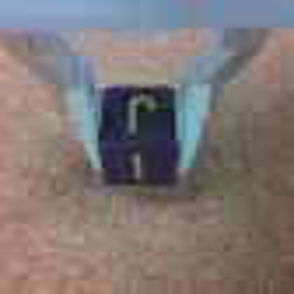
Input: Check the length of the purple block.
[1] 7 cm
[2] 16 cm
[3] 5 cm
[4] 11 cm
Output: [3] 5 cm
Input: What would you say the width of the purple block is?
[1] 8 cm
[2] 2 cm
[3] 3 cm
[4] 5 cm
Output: [3] 3 cm
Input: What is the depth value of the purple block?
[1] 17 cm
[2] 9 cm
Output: [1] 17 cm
